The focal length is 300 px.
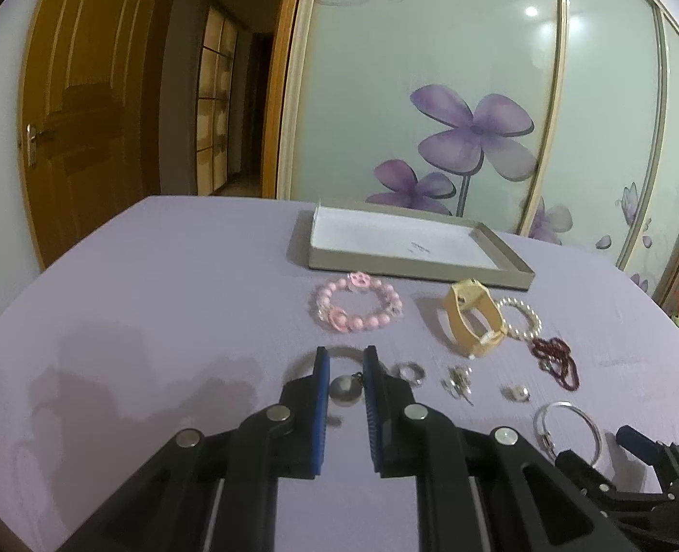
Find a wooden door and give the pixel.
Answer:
(83,128)

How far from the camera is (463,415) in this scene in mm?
178

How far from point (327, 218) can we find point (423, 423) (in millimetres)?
415

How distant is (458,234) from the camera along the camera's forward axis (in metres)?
0.486

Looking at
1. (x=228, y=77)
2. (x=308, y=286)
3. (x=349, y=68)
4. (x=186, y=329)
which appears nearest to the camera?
(x=186, y=329)

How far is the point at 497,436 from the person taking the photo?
0.058 m

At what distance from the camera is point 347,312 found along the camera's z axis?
0.266 metres

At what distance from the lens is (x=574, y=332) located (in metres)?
0.274

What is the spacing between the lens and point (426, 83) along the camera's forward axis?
0.676 metres

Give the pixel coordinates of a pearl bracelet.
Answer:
[523,317]

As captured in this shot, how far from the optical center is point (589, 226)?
3.019 ft

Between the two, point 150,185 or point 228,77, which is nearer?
point 150,185

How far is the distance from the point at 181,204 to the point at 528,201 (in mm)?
1012

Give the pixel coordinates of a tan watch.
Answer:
[472, 317]

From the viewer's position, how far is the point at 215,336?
219 mm

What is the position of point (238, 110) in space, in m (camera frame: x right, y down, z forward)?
(-1.206, -1.978, 2.987)

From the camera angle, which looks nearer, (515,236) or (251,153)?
(515,236)

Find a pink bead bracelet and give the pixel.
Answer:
[357,307]

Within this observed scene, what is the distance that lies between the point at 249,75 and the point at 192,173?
1.619 meters

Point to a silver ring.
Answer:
(411, 372)

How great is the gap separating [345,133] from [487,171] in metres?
0.455

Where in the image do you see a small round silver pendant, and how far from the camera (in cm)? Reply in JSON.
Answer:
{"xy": [344, 389], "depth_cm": 11.4}

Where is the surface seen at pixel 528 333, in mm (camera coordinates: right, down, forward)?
(196, 59, 259)
